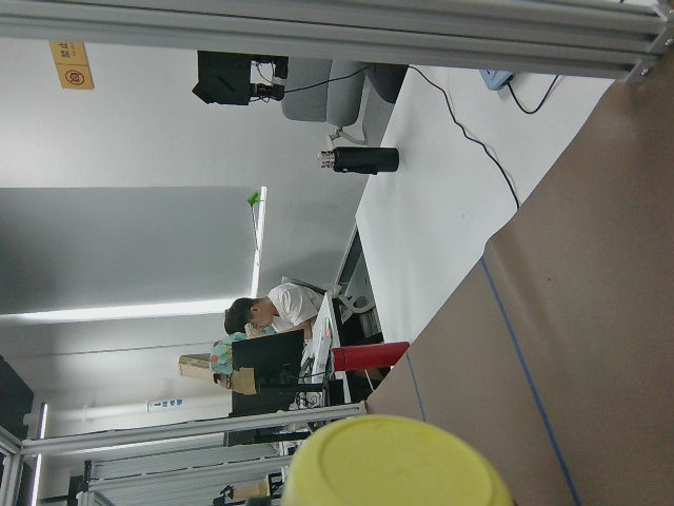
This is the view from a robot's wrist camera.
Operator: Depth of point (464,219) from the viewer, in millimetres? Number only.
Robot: 1052
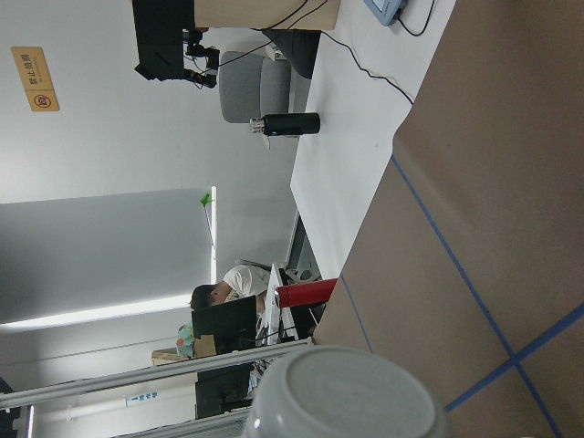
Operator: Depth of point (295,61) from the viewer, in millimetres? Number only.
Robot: 1477
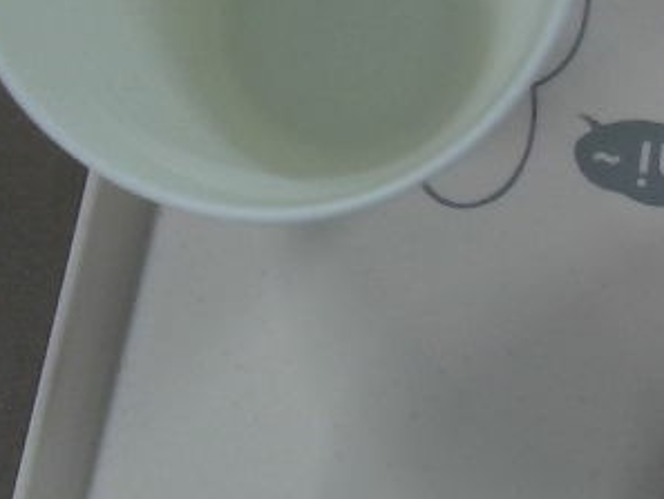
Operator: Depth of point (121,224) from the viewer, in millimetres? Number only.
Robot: 214
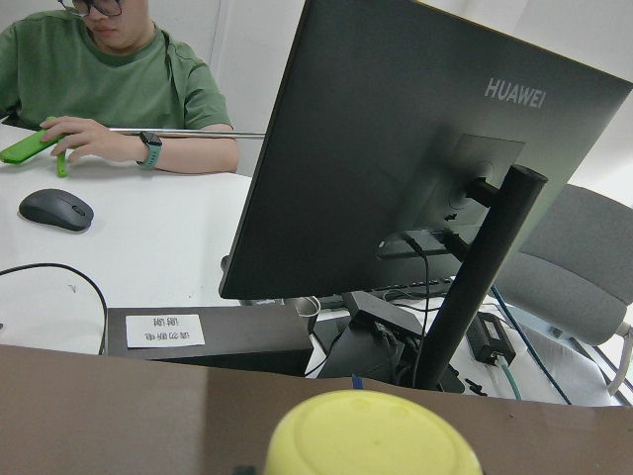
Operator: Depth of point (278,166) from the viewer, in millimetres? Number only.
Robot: 397
